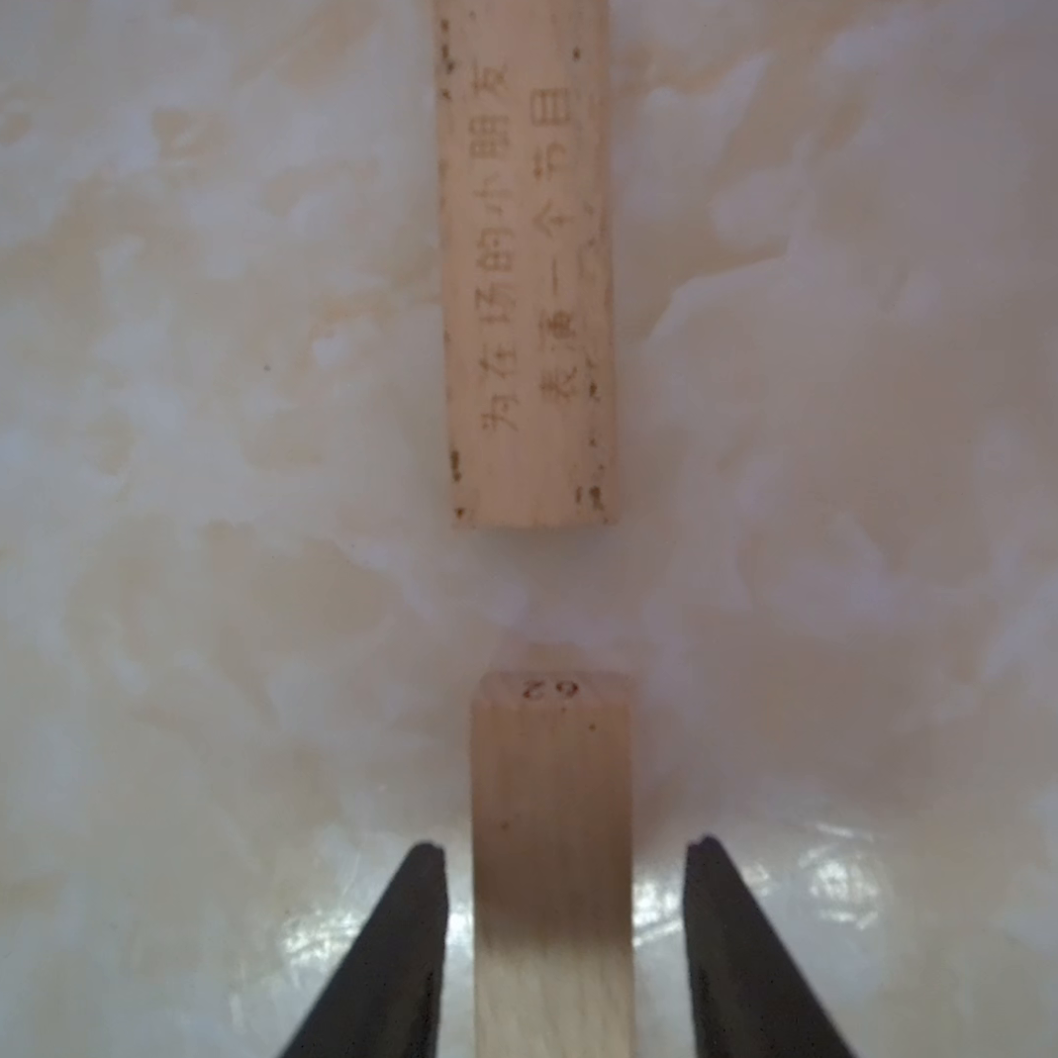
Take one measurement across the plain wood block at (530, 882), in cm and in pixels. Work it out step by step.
Real size ≈ 2.3 cm
Edge pixels: (473, 883), (631, 881)
Size in pixels = √((631 - 473)² + (883 - 881)²) = 158 px
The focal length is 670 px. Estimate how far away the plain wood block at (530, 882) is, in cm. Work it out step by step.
Distance from the camera = focal length × real size / size in pixels = 670 × 2.3 / 158 = 9.8 cm
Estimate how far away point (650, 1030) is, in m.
0.12
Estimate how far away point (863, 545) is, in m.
0.11
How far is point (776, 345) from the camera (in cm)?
10.8
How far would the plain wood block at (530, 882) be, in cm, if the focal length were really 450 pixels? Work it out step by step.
Distance from the camera = focal length × real size / size in pixels = 450 × 2.3 / 158 = 6.6 cm
